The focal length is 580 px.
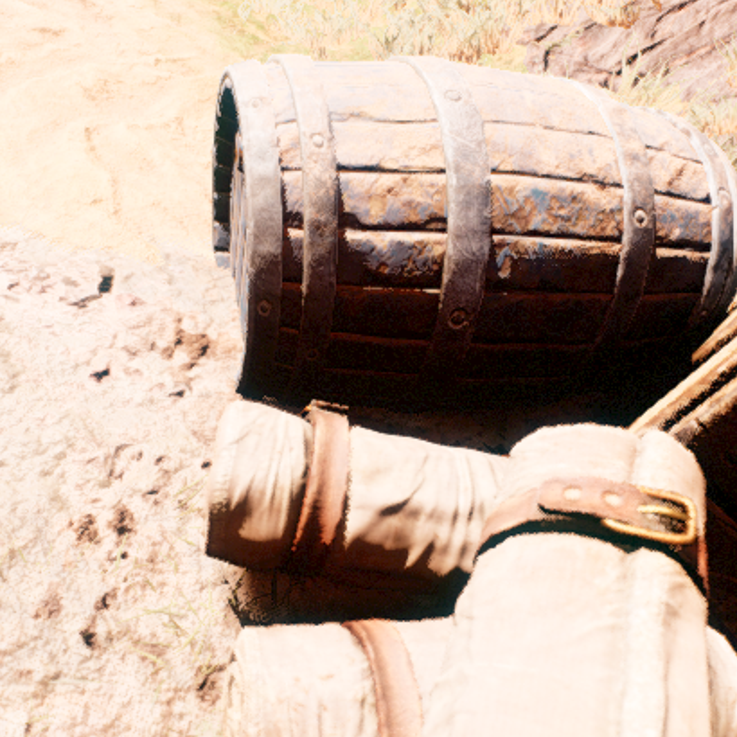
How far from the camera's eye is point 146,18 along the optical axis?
236 cm

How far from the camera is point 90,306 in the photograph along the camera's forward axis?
120cm

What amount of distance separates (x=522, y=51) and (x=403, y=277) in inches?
91.4

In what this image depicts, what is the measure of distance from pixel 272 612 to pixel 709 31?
2809mm

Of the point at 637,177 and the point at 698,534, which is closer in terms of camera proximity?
the point at 698,534

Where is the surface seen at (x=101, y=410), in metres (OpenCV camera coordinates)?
(-0.48, 0.08, 1.03)

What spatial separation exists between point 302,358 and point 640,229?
25.5 inches

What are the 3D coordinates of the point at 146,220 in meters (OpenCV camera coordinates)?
(-0.57, -0.37, 1.51)

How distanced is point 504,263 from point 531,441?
37 centimetres

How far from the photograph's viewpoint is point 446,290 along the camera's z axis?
0.97 m

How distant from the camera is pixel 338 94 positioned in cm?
97

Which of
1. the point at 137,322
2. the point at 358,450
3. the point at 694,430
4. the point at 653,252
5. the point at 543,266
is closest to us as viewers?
the point at 358,450

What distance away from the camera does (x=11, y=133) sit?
1608mm

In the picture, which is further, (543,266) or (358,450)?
(543,266)

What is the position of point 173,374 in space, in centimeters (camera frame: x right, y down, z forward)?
(-39, 2, 114)

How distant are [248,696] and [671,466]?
0.51m

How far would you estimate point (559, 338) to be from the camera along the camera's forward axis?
3.57 ft

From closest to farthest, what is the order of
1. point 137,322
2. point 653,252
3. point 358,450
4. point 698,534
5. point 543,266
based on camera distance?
1. point 698,534
2. point 358,450
3. point 543,266
4. point 653,252
5. point 137,322

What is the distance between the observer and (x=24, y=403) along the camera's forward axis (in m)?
0.99

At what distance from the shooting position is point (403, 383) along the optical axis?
3.58 feet

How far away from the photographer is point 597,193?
104 cm

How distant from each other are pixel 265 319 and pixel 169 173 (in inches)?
38.3

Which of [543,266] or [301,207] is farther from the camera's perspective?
[543,266]
